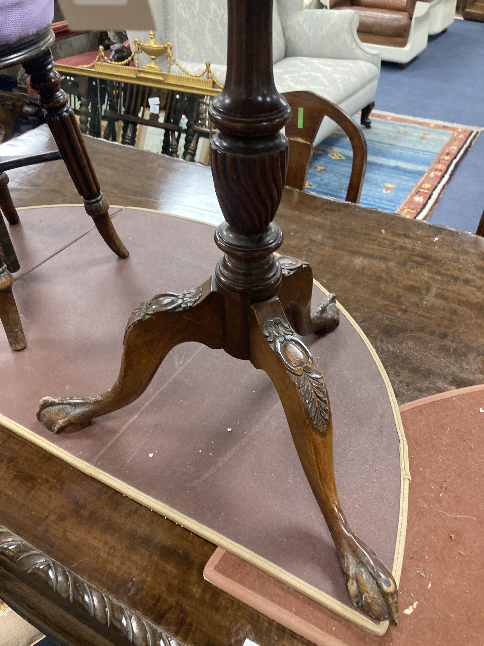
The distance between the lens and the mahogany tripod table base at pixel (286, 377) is 24.8 inches.
